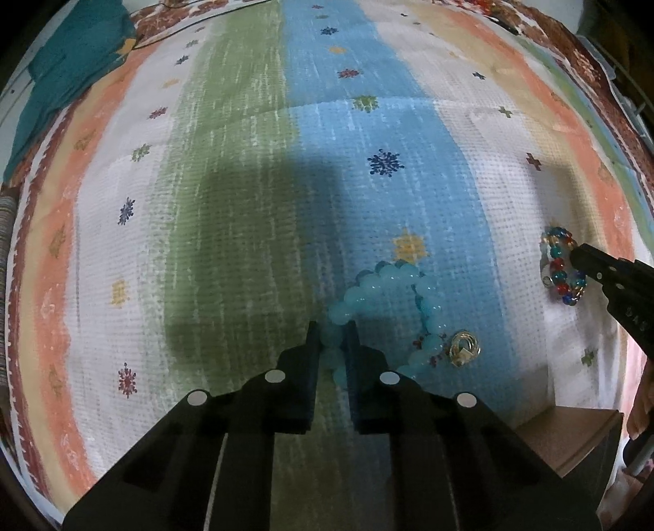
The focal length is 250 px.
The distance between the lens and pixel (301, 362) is nine centimetres.
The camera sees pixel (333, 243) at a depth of fourteen centimetres.
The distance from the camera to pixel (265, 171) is fifteen centimetres.
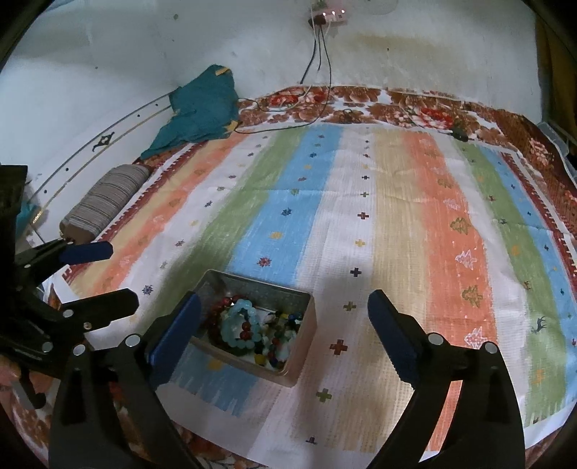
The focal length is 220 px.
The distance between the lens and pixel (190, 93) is ninety-six centimetres.
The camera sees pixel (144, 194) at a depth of sixty-two centimetres.
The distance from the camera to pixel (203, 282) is twenty-six centimetres.
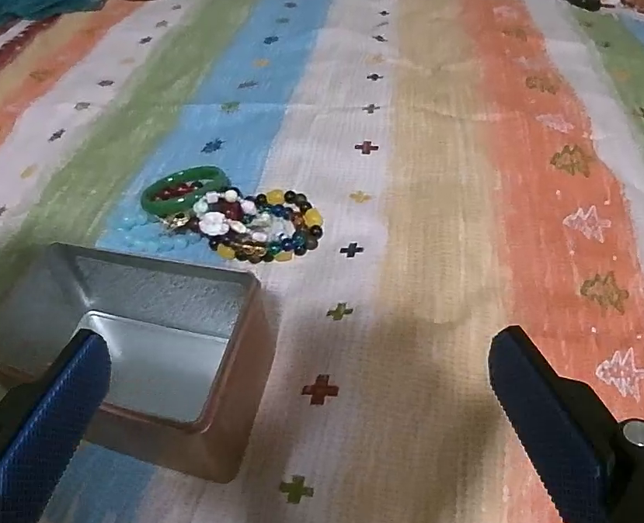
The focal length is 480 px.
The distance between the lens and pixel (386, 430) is twenty-five centimetres.
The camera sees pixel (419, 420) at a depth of twenty-five centimetres.
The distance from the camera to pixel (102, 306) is thirty centimetres.
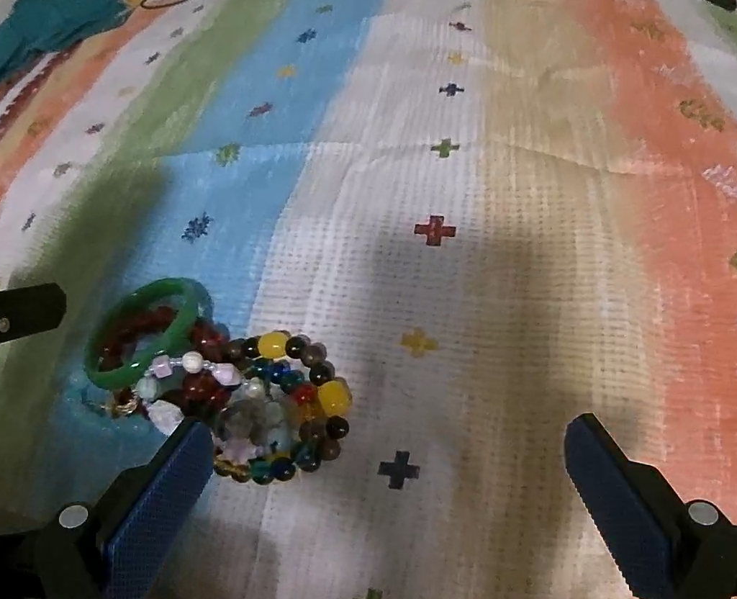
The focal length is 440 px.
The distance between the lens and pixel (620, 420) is sixteen centimetres.
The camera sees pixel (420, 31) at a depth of thirty-three centimetres.
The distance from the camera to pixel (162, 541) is eight centimetres.
